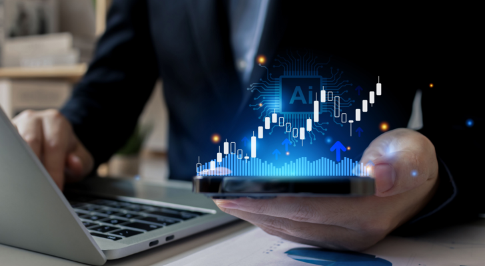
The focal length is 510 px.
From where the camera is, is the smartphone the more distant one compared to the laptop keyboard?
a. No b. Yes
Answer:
a
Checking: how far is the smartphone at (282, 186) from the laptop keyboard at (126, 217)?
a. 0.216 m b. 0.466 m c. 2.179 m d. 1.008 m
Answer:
a
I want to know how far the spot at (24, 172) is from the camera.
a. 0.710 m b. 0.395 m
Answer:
b
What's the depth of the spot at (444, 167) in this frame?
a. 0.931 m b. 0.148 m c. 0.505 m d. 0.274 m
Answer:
c
